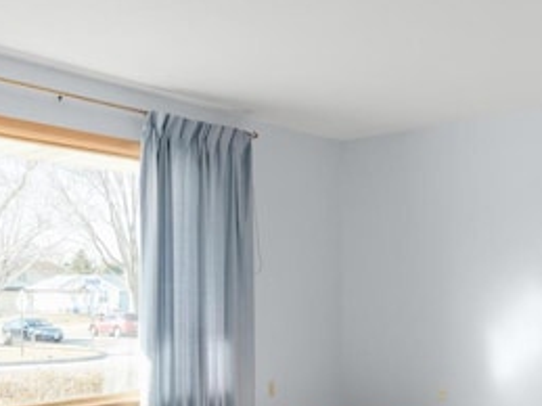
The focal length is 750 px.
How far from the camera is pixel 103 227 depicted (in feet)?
15.8

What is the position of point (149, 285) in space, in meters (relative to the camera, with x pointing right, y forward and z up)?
(-0.79, 4.73, -0.54)

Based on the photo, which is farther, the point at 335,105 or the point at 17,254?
the point at 335,105

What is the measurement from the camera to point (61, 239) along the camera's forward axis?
454 cm

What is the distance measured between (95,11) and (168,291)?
1.98m

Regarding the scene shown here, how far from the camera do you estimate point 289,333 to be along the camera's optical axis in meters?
5.97

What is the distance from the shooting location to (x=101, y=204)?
4.82 meters

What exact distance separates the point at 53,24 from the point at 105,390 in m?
2.29

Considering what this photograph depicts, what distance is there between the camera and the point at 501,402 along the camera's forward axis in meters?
5.50

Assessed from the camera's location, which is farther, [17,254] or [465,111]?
[465,111]

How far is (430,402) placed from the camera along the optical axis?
588 centimetres

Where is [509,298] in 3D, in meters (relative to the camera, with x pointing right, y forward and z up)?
(1.74, 5.57, -0.71)

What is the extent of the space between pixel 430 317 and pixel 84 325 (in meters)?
2.79

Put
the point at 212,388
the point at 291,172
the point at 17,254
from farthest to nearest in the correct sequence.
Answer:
1. the point at 291,172
2. the point at 212,388
3. the point at 17,254

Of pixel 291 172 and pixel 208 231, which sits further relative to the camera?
pixel 291 172

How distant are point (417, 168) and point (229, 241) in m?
1.76

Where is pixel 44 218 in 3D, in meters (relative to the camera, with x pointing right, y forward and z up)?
(-1.38, 4.47, -0.10)

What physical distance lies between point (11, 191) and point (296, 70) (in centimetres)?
182

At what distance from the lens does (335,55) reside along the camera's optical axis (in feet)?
13.9

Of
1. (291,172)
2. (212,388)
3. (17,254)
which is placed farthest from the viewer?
(291,172)

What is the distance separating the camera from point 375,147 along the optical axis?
6.44 m

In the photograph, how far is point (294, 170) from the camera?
6176 mm

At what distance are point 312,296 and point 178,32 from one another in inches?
119
